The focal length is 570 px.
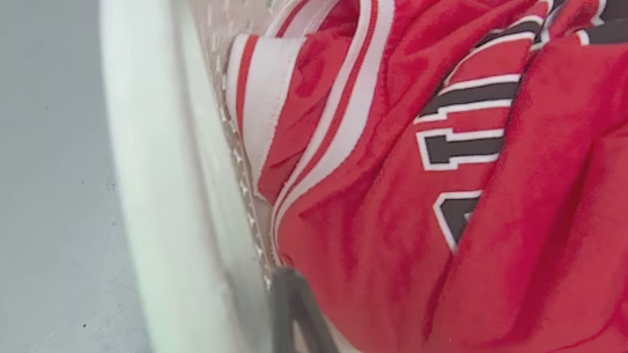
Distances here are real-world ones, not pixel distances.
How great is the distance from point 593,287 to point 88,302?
0.911ft

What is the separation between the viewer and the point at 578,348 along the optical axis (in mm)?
196

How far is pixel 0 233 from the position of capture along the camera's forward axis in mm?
339

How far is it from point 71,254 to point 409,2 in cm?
24.4

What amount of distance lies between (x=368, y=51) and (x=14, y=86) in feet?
0.761

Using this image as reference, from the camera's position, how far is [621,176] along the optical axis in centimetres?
20.2

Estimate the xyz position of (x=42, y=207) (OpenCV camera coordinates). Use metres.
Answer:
(-0.170, 0.019, 0.342)

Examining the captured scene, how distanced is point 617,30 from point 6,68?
320mm

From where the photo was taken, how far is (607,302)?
0.195 m

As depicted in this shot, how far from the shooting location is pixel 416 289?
0.220 m

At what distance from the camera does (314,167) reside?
225 millimetres

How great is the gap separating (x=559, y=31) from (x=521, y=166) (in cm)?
5.5

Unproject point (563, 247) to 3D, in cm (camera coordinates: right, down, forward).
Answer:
(8.8, 2.5, 20.7)

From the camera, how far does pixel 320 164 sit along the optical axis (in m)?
0.225

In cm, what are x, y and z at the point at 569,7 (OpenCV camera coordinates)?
(9.6, -6.3, 23.0)

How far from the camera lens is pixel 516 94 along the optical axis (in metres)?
0.221

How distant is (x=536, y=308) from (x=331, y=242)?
0.079 meters

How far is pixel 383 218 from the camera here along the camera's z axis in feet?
0.732
